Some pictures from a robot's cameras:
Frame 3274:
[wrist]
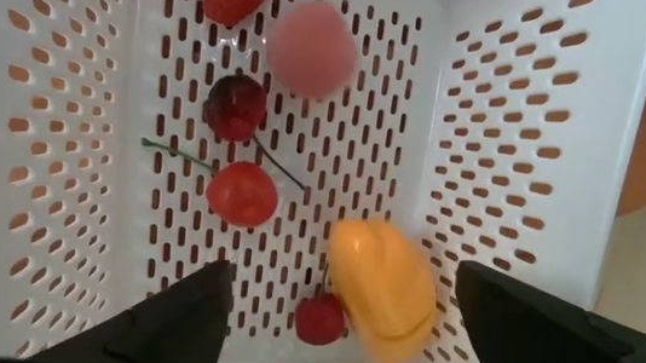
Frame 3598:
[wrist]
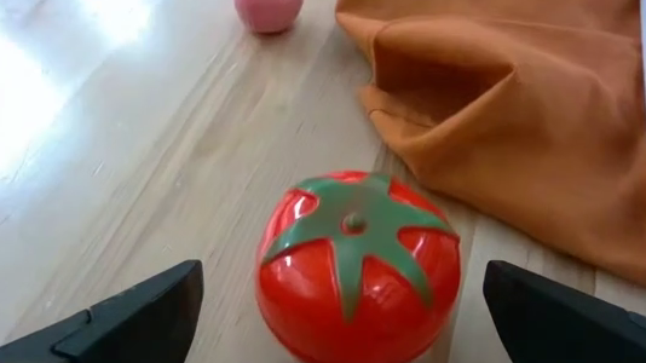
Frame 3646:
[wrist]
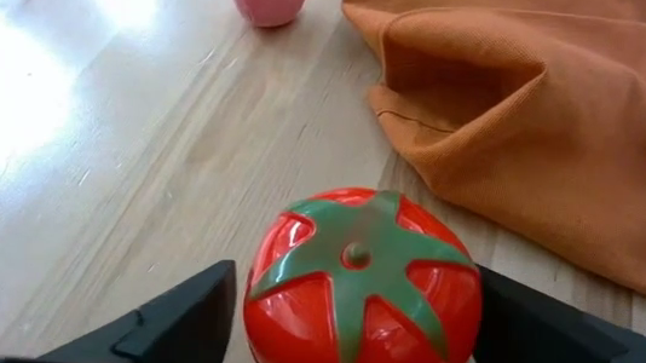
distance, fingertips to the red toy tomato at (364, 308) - 37 millimetres
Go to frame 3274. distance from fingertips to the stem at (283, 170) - 70 millimetres
